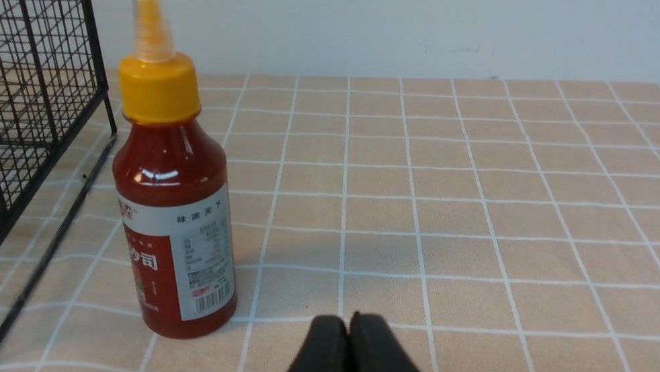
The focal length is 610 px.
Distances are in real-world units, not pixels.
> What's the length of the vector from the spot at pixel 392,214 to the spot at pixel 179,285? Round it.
approx. 17 centimetres
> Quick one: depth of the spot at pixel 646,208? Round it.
approx. 42 centimetres
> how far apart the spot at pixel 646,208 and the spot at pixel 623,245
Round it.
approx. 5 centimetres
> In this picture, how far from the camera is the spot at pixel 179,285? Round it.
approx. 28 centimetres
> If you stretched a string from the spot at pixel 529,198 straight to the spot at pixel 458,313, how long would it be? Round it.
approx. 13 centimetres
